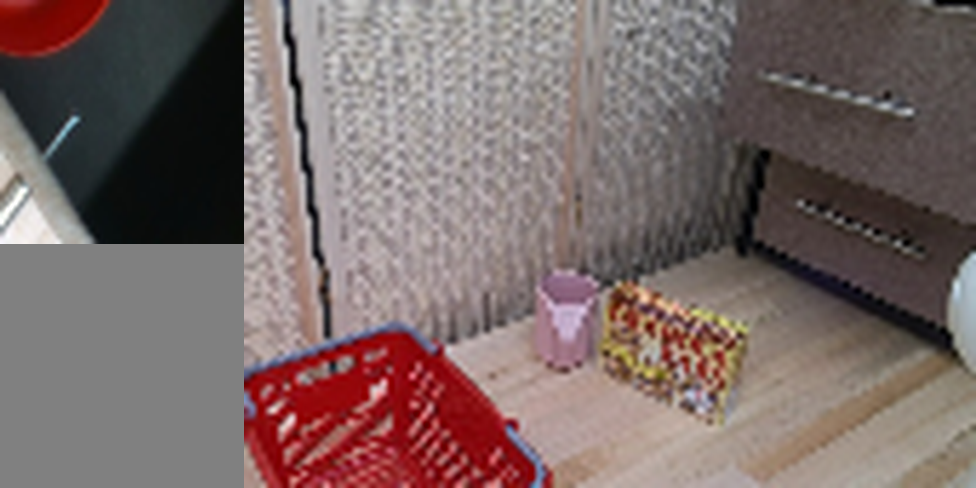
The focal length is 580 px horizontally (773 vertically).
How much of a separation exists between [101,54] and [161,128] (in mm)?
55

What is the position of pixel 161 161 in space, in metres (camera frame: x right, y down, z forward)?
(0.026, 0.020, 0.381)

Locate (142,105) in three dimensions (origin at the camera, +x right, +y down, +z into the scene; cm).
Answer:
(1.4, -0.8, 37.5)

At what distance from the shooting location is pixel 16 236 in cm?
39.0

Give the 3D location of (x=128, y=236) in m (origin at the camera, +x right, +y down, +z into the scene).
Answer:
(0.005, 0.055, 0.377)

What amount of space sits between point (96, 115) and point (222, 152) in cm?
8.7

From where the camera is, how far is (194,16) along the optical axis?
1.248 ft

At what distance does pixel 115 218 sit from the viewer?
14.74 inches

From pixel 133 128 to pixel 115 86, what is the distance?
2.4 cm

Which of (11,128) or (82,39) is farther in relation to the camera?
(82,39)

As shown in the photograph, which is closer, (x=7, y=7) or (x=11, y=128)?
(x=11, y=128)

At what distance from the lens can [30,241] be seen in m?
0.393

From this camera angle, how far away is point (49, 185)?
0.167m

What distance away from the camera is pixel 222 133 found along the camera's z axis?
388mm

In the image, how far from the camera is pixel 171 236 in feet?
1.218

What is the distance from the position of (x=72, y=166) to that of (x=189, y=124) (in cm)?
8.1

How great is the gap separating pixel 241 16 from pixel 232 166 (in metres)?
0.080

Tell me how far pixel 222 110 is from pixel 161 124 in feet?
0.145

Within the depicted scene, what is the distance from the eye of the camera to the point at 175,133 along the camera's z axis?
38.3cm

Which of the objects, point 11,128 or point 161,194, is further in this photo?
point 161,194

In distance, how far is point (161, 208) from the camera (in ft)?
1.251
